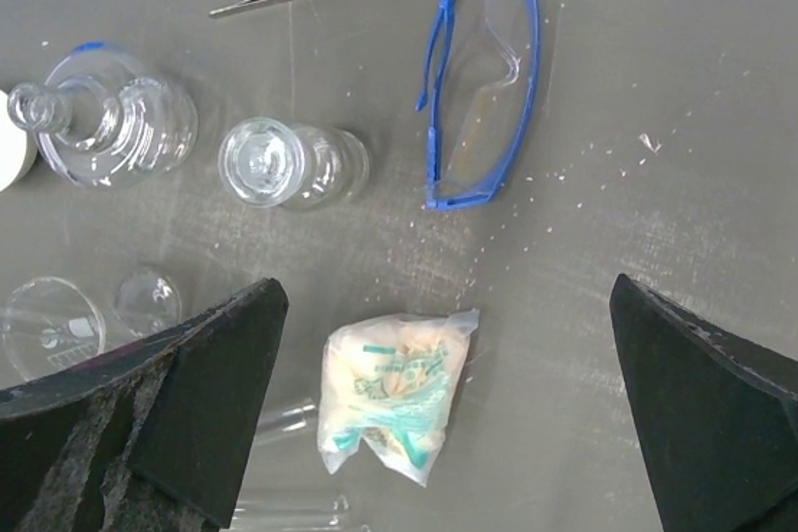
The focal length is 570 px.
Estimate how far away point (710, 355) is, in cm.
9.3
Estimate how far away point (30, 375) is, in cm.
36.3
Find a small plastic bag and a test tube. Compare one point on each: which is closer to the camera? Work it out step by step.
Small plastic bag: at (392, 368), depth: about 29.8 cm
Test tube: at (283, 421), depth: about 34.0 cm
Compare the depths: 29.8 < 34.0
Closer: small plastic bag
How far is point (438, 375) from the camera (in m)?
0.29
